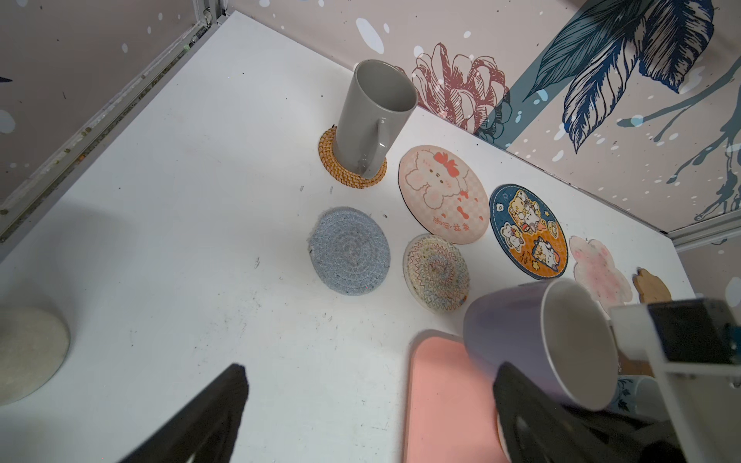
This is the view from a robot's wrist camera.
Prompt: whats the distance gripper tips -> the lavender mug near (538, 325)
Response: Roughly 153 millimetres.

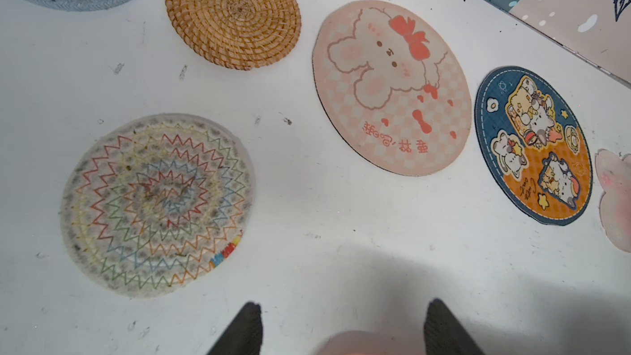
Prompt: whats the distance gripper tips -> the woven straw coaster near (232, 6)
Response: Roughly 241 millimetres.

